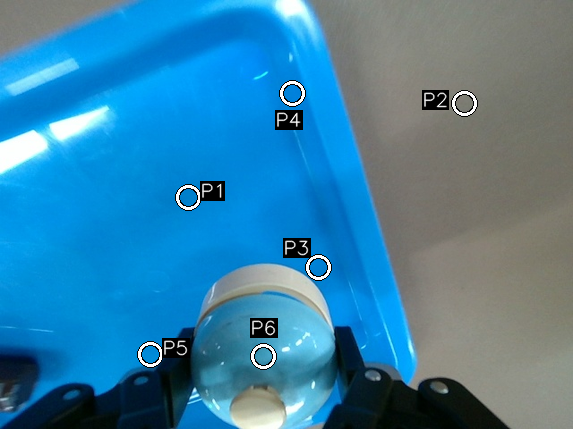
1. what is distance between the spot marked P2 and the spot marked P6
164 millimeters.
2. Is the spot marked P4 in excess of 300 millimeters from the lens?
No.
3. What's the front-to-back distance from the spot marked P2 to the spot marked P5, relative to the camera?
55 millimeters.
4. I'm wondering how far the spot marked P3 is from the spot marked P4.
106 millimeters.
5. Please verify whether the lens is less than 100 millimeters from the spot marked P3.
No.
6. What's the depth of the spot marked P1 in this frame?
196 millimeters.
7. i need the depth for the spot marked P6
117 millimeters.
